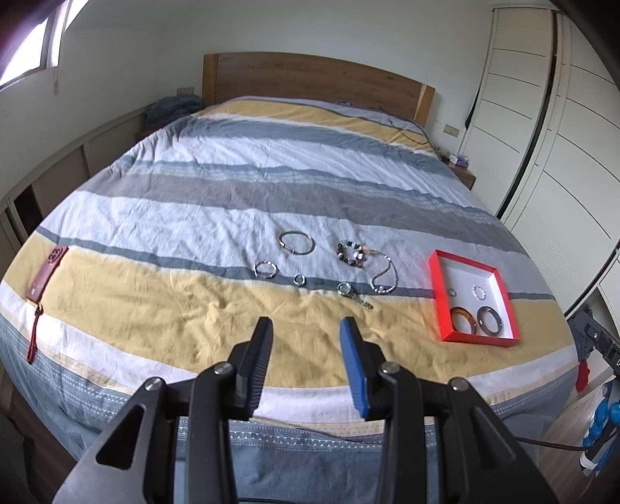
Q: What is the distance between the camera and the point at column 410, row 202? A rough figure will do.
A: 68 cm.
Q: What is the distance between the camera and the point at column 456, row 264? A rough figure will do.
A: 48 cm.
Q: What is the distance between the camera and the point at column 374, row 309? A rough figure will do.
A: 38 cm.
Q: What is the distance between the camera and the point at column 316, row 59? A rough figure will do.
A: 129 cm.
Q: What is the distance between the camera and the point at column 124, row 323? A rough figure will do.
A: 28 cm.
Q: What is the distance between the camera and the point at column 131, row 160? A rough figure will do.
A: 65 cm.
